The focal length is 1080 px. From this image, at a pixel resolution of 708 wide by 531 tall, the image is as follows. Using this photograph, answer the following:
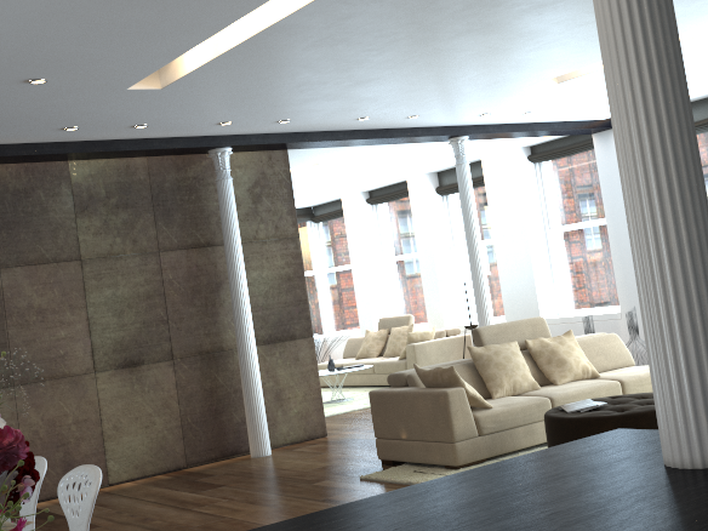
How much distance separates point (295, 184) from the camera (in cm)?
1518

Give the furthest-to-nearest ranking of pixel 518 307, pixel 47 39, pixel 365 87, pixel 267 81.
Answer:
pixel 518 307 → pixel 365 87 → pixel 267 81 → pixel 47 39

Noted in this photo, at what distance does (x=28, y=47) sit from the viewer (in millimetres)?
5978

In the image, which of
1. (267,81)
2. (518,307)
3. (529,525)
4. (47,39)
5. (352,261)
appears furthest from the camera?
(352,261)

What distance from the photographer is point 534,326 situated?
9.29 meters

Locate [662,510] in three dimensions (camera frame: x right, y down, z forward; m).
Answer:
(0.53, 0.42, 1.87)

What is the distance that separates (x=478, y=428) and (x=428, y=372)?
0.54 metres

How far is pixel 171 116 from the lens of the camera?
28.5 ft

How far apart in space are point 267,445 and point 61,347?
210 centimetres

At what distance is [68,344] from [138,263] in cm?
98

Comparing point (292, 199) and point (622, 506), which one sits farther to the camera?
point (292, 199)

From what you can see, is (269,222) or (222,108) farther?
(269,222)

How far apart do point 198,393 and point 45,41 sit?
480cm

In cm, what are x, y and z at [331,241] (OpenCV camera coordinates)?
(-40, -42, 1904)

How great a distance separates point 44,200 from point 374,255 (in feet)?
29.2

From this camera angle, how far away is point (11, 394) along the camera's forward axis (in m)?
9.08

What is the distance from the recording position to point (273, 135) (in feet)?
33.6

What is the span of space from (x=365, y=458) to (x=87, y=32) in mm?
4568

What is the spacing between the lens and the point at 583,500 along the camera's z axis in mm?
2043

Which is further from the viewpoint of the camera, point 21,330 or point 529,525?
point 21,330

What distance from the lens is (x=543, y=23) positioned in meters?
7.23

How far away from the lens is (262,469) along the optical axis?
30.2 feet

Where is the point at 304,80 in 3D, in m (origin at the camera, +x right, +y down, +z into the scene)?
(-0.37, -1.38, 7.99)
